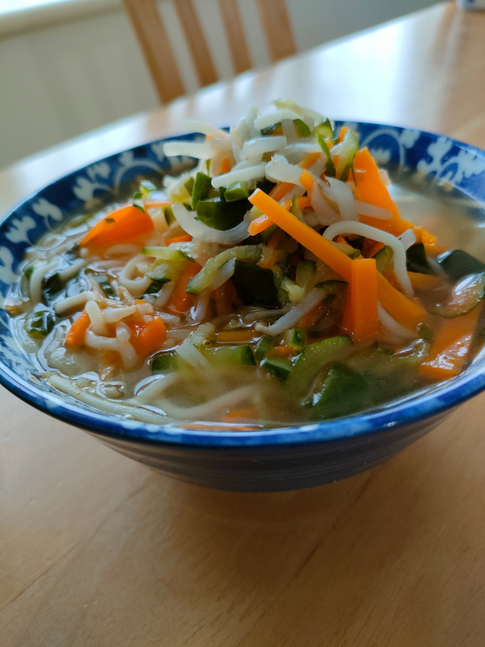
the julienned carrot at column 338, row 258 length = 0.064 m
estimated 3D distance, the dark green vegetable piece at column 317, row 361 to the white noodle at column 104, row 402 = 0.063 m
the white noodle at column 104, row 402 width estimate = 0.003 m
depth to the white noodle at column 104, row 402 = 0.211 m
